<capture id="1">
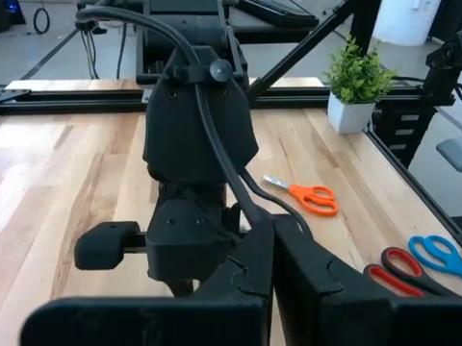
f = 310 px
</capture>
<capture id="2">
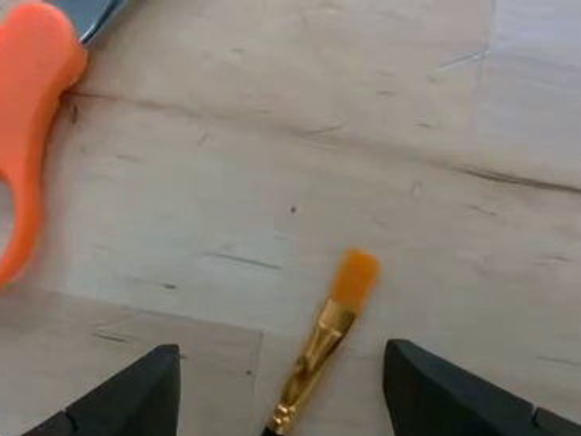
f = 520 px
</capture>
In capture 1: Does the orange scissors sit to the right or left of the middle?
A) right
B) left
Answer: A)
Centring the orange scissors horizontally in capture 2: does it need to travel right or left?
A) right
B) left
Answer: A)
